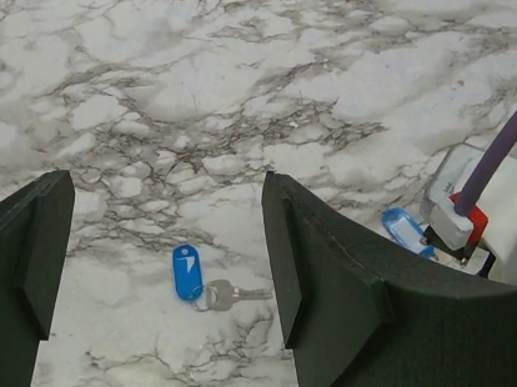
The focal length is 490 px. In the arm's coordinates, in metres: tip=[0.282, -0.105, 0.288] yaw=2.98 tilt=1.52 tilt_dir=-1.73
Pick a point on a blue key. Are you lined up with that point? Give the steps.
Blue key: pixel (189, 285)
Going straight down, the gripper lands at: (196, 367)
Offset right in the image ≈ -0.006 m
Offset up in the image ≈ 0.059 m
Image right, in the arm's axes = (cos(yaw), sin(yaw)) = (cos(2.98), sin(2.98)) = (-0.987, 0.161)
Image up, in the arm's axes = (-sin(yaw), cos(yaw)) = (-0.161, -0.987)
Move = offset right * image right + offset up * image up = -0.006 * (-0.987, 0.161) + 0.059 * (-0.161, -0.987) = (-0.004, -0.059) m
Goal = tip + move = (0.282, -0.105) + (-0.004, -0.059) = (0.278, -0.164) m
Length of the move = sqrt((-0.004)^2 + (-0.059)^2) = 0.059 m
Lined up (within 0.02 m)? 0.059 >= 0.02, so no
